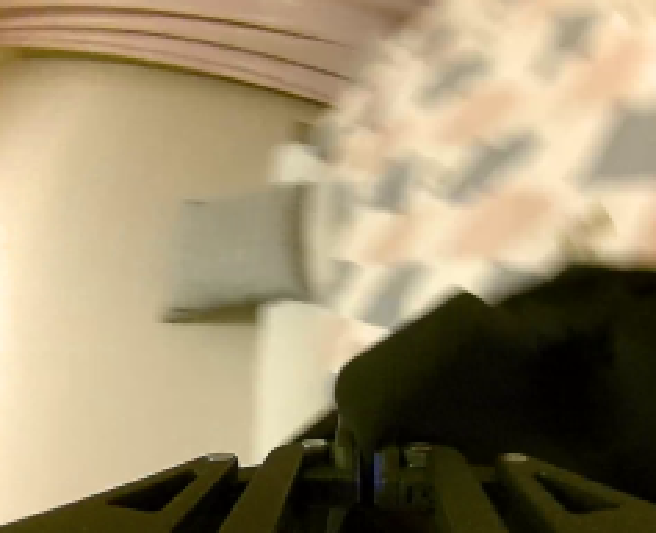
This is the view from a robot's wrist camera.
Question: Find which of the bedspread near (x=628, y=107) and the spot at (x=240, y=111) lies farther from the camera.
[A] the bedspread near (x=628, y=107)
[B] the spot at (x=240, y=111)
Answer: B

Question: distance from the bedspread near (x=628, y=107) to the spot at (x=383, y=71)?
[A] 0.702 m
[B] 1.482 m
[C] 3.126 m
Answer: A

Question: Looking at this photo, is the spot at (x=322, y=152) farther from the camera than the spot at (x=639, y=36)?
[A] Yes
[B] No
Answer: A

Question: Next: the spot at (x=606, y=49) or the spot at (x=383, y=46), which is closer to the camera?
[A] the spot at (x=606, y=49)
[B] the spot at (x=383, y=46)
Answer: A

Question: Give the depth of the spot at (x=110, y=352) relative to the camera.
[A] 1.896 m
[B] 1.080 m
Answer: B

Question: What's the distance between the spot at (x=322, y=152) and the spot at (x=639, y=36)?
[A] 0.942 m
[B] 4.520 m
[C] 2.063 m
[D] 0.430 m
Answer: A

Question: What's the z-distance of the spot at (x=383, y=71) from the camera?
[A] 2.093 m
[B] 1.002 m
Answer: B

